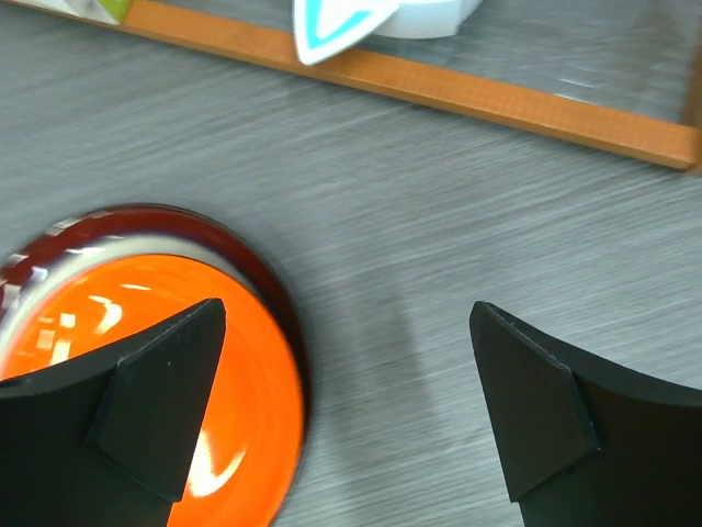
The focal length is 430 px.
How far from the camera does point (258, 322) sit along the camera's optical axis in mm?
202

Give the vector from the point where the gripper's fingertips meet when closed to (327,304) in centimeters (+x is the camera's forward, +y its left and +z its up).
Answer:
(9.0, 1.1, -0.5)

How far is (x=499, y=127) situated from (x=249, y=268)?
0.539ft

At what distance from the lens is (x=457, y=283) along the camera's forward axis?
9.30 inches

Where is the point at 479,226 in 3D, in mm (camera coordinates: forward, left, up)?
(241, -71, 20)

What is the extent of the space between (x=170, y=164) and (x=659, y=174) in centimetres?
28.5

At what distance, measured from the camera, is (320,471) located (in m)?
0.22

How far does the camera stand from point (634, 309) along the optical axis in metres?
0.23

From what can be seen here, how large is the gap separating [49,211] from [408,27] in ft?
0.78

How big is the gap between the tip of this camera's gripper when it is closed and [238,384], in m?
0.09

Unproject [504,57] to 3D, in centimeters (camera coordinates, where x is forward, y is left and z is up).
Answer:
(25.5, -9.1, 12.3)

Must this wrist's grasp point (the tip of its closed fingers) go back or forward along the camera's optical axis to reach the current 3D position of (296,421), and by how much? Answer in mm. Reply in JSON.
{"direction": "forward", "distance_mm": 43}

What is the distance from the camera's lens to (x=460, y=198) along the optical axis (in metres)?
0.24

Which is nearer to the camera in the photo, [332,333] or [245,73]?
[332,333]

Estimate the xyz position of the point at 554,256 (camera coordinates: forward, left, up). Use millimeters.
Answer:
(235, -111, 4)

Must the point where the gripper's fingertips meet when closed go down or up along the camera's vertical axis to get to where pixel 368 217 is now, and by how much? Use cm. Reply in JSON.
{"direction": "up", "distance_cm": 4.4}

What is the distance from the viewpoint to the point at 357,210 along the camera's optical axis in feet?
0.81

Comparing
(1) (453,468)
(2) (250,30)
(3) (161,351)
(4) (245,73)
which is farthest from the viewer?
(4) (245,73)

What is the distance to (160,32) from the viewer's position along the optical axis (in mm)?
253

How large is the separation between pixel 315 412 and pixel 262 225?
109 millimetres

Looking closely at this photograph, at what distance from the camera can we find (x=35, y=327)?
0.696 ft

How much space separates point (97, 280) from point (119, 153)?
0.316 ft

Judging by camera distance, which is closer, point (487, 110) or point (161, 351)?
point (161, 351)

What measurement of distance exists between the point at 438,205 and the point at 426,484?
0.15 metres

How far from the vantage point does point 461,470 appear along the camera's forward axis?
0.718 ft

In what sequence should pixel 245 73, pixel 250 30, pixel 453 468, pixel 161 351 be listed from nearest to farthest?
1. pixel 161 351
2. pixel 453 468
3. pixel 250 30
4. pixel 245 73

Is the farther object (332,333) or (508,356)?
(332,333)
